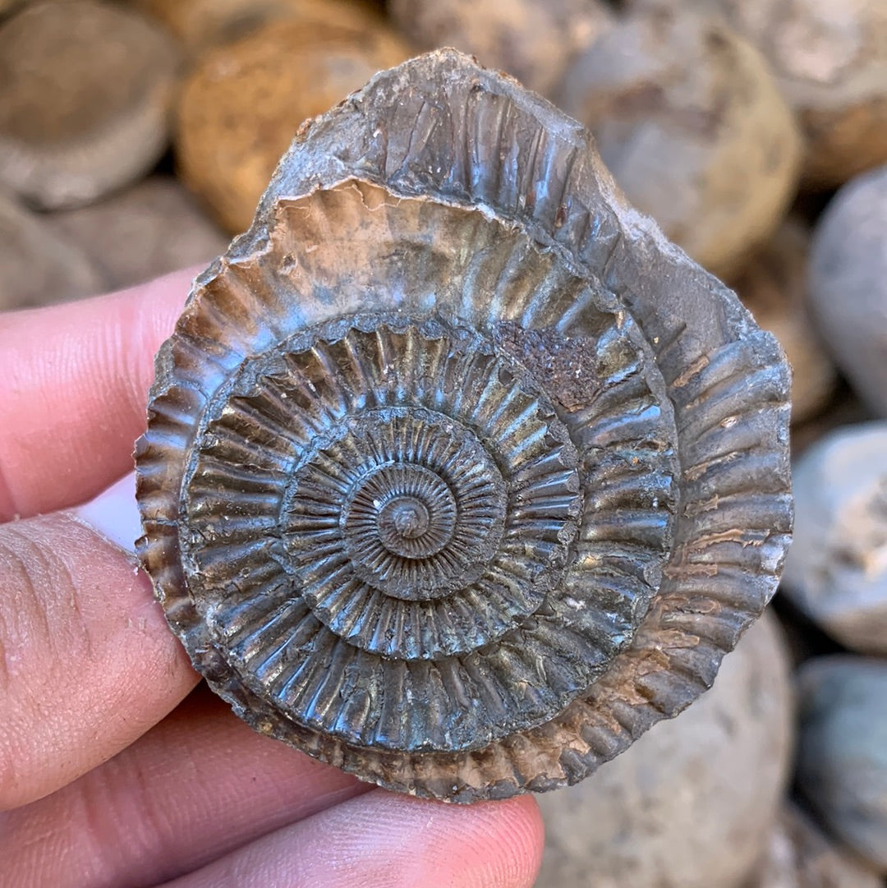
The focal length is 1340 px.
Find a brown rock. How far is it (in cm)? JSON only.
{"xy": [691, 131], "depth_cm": 21.1}
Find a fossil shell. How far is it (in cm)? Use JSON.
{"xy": [461, 450], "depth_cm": 12.3}
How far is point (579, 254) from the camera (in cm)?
12.9
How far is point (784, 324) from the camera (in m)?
0.24
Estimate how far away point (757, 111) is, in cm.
21.4
